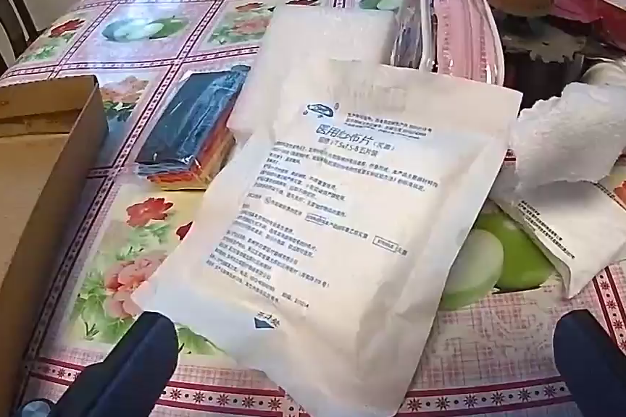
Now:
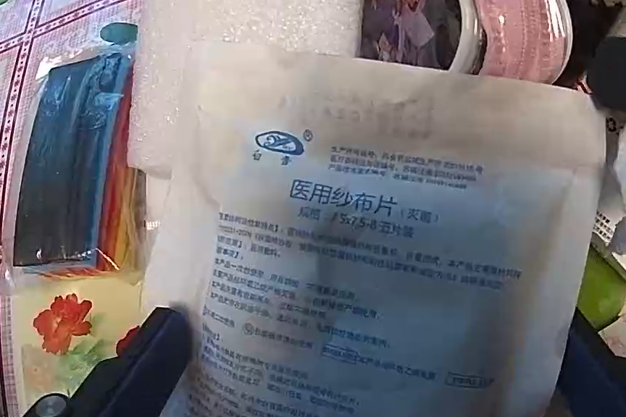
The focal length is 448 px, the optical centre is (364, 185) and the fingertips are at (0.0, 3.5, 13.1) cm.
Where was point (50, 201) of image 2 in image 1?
[174, 135]
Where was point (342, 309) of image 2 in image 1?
[325, 194]
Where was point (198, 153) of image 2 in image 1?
[273, 114]
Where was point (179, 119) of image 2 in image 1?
[267, 104]
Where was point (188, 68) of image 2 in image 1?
[280, 76]
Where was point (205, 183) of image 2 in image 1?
[272, 128]
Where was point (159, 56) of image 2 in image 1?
[264, 70]
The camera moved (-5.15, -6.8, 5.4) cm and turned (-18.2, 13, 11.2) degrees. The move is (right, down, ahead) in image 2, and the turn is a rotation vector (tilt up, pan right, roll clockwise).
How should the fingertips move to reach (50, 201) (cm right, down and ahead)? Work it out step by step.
In image 1: (174, 135)
Lens distortion: large, but it has little effect on this depth
Corrected for the turn = (174, 135) rotated by (18.2, -13, -11.2) degrees = (-9, 22)
Parallax in y = 22 - 201 = -179 px
Pixels from centre = 22 - 185 = -163 px
Depth = (focal length · move down - pixels from centre · move ahead) / parallax = (448 · (-6.8) - (-163) · 5.4) / (-179) = (-3046.4 - (-880.2)) / (-179) = -2166.2 / (-179) = 12.1 cm
Right of the camera ≈ -10.3 cm
Down from the camera ≈ 0.5 cm
Offset = (right, down, depth) - fingertips = (-10.3, 0.5, 12.1) - (0.0, 3.5, 13.1) = (-10.3, -3.0, -1.0) cm
Between the fingers? no
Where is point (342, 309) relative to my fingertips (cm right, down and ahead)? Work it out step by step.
In image 1: (325, 194)
Lens distortion: small
Corrected for the turn = (325, 194) rotated by (18.2, -13, -11.2) degrees = (202, 64)
Parallax in y = 64 - 309 = -245 px
Pixels from centre = 64 - 185 = -121 px
Depth = (focal length · move down - pixels from centre · move ahead) / parallax = (448 · (-6.8) - (-121) · 5.4) / (-245) = (-3046.4 - (-653.4)) / (-245) = -2393 / (-245) = 9.8 cm
Right of the camera = (x - centre x) · depth / focal length = (342 - 364) · 9.8 / 448 = -0.5 cm
Down from the camera = (y - centre y) · depth / focal length = (309 - 185) · 9.8 / 448 = 2.7 cm
Offset = (right, down, depth) - fingertips = (-0.5, 2.7, 9.8) - (0.0, 3.5, 13.1) = (-0.5, -0.8, -3.3) cm
Between the fingers? maybe
